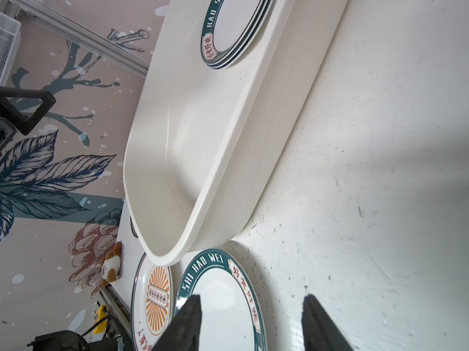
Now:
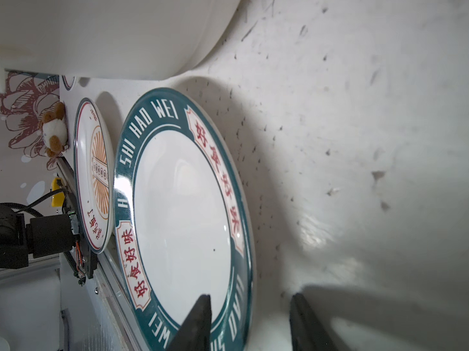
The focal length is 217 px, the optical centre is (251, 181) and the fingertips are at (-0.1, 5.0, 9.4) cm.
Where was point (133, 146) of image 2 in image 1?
[192, 277]
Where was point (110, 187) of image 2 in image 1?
[169, 306]
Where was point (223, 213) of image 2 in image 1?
[248, 311]
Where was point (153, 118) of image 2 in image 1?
[207, 261]
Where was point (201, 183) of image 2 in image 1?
[234, 297]
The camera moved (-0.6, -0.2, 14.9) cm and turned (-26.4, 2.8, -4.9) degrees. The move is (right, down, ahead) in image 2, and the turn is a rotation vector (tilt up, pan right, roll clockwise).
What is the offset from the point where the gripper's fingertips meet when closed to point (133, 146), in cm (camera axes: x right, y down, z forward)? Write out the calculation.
Match in image 1: (192, 277)
Lens distortion: small
Without the rotation = (192, 277) rotated by (26.4, -2.8, 4.9) degrees = (182, 167)
Parallax in x = 182 − 133 = 49 px
Pixels from centre = 182 − 251 = -69 px
Depth = (focal length × move right − pixels from centre × move ahead) ÷ parallax = (217 × (-0.6) − (-69) × 14.9) ÷ 49 = (-130.2 − (-1028.1)) ÷ 49 = 897.9 ÷ 49 = 18.3 cm
Right of the camera ≈ -9.9 cm
Down from the camera ≈ -2.8 cm
Offset = (right, down, depth) − fingertips = (-9.9, -2.8, 18.3) − (-0.1, 5.0, 9.4) = (-9.8, -7.8, 8.9) cm
If I closed now, would that point be between the fingertips? no
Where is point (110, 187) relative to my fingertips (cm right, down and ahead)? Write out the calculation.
Match in image 1: (169, 306)
Lens distortion: small
Without the rotation = (169, 306) rotated by (26.4, -2.8, 4.9) degrees = (163, 189)
Parallax in x = 163 − 110 = 53 px
Pixels from centre = 163 − 251 = -88 px
Depth = (focal length × move right − pixels from centre × move ahead) ÷ parallax = (217 × (-0.6) − (-88) × 14.9) ÷ 53 = (-130.2 − (-1311.2)) ÷ 53 = 1181 ÷ 53 = 22.3 cm
Right of the camera = (x − centre x) × depth ÷ focal length = (110 − 251) × 22.3 ÷ 217 = -14.5 cm
Down from the camera = (y − centre y) × depth ÷ focal length = (187 − 181) × 22.3 ÷ 217 = 0.6 cm
Offset = (right, down, depth) − fingertips = (-14.5, 0.6, 22.3) − (-0.1, 5.0, 9.4) = (-14.4, -4.4, 12.9) cm
If I closed now, would that point be between the fingertips? no
